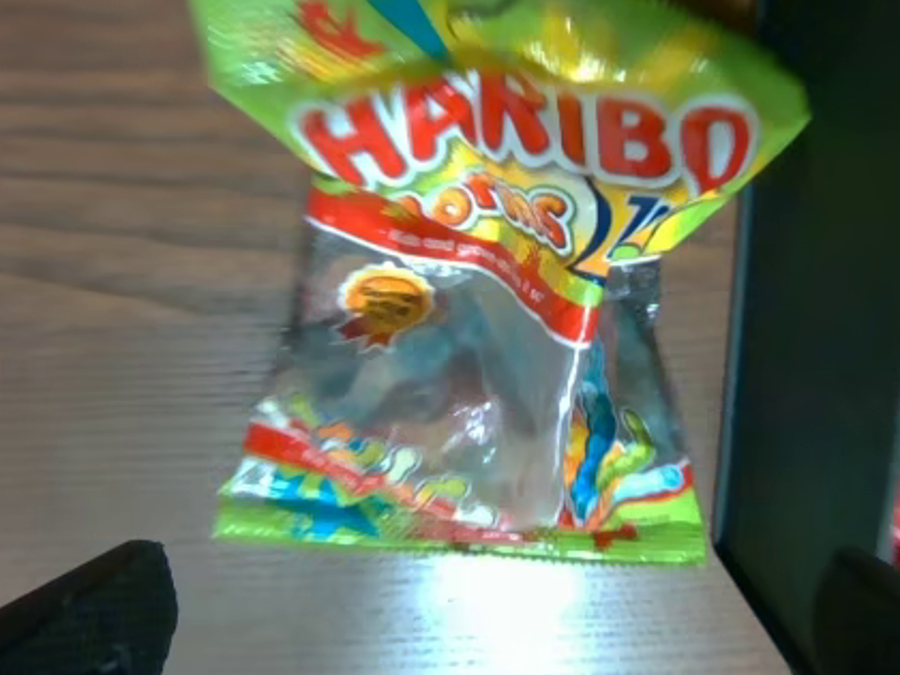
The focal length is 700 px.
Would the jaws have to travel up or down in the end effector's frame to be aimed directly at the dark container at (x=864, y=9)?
Go up.

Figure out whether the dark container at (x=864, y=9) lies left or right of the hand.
Easy: right.

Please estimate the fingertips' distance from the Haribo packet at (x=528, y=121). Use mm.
About 101 millimeters.

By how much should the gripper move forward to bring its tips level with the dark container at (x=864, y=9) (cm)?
Approx. 9.0 centimeters.

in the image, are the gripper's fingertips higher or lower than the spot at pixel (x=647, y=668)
In the image, the gripper's fingertips appear higher than the spot at pixel (x=647, y=668).

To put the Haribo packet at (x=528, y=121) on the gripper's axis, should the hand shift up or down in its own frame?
You'd move up.

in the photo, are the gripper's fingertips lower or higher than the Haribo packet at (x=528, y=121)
The gripper's fingertips are lower in the photo.

